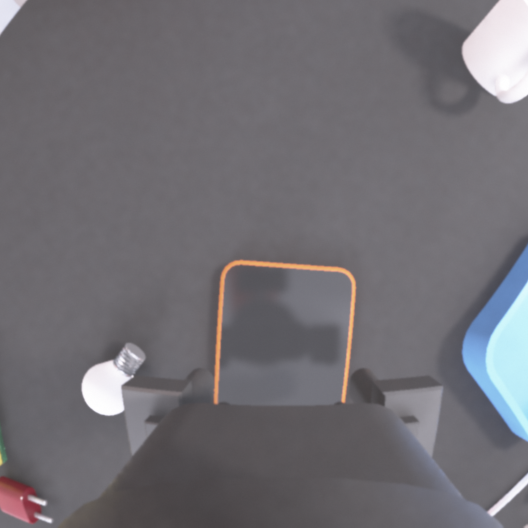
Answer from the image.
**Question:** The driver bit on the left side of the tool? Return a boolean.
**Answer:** False

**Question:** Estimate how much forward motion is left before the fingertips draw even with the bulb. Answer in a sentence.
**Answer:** Only counting the approach direction, the bulb is forward of the fingertip plane by 1.1cm.

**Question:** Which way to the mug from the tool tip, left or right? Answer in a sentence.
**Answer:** Compared with the jaws, the mug is off to the right.

